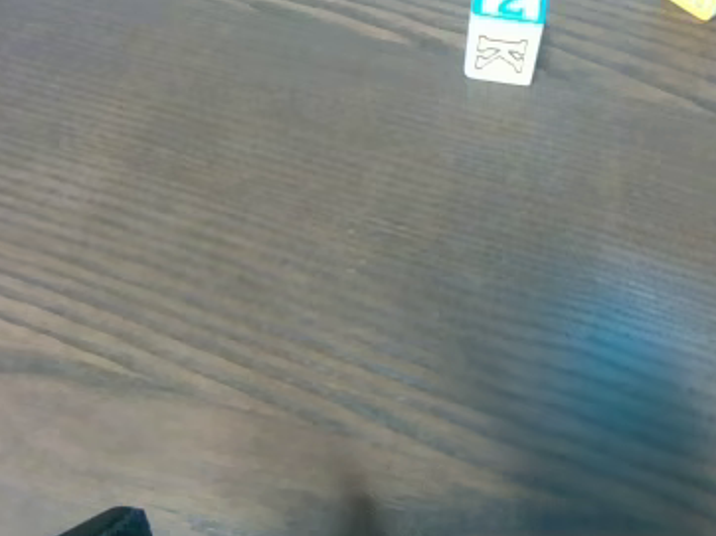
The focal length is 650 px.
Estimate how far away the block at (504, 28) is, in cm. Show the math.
Actual span ≈ 2.9 cm
Opposite edges: (469, 24), (541, 33)
Span in the image = √((541 - 469)² + (33 - 24)²) = 73 px
Depth = focal length × actual span / span in the image = 650 × 2.9 / 73 = 25.8 cm
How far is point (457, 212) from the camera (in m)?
0.24
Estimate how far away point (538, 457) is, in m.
0.19
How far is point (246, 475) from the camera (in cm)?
18.6
